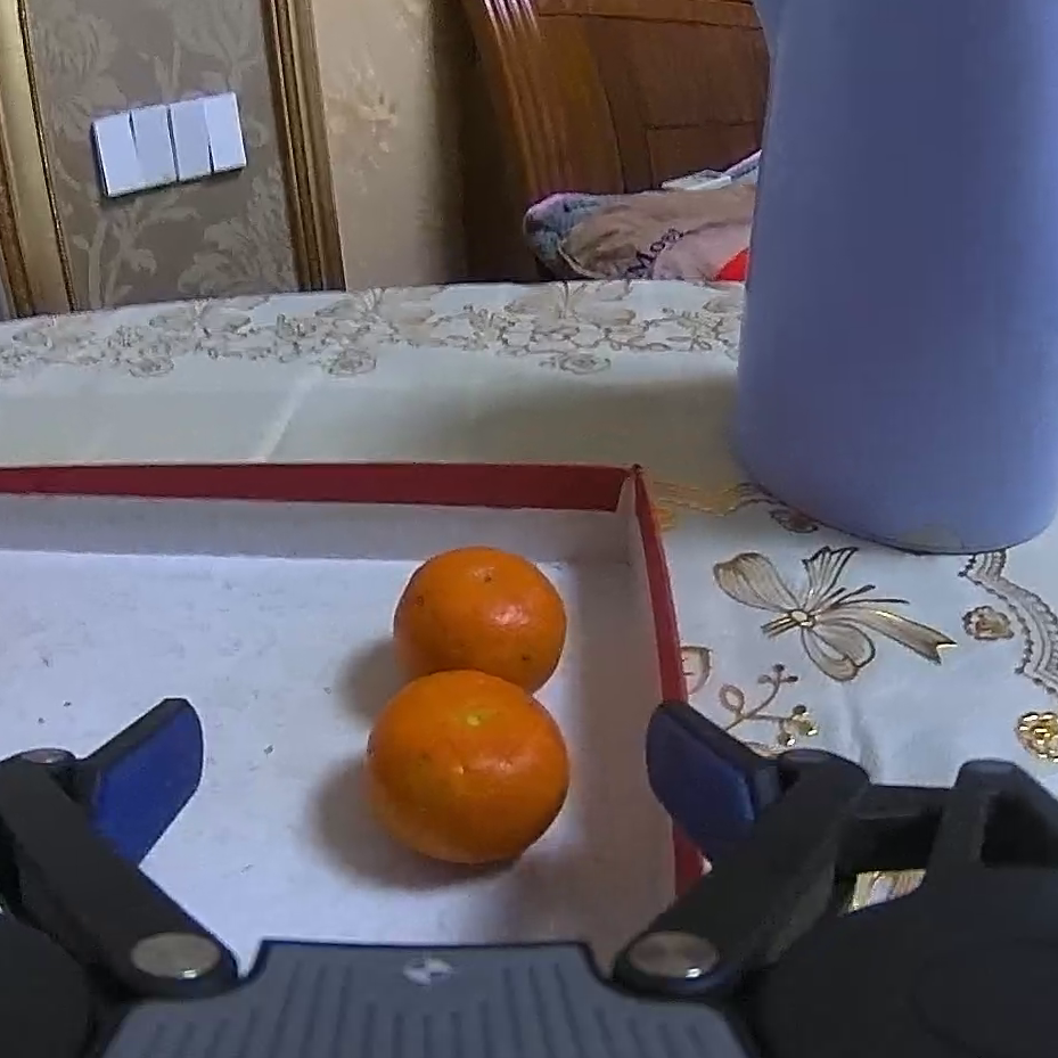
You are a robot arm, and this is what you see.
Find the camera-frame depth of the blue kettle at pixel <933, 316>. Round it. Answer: 24 cm
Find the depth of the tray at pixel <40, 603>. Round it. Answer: 28 cm
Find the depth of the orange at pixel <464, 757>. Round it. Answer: 17 cm
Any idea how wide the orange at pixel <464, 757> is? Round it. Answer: 4 cm
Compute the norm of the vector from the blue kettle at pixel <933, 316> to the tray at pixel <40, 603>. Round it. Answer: 32 cm
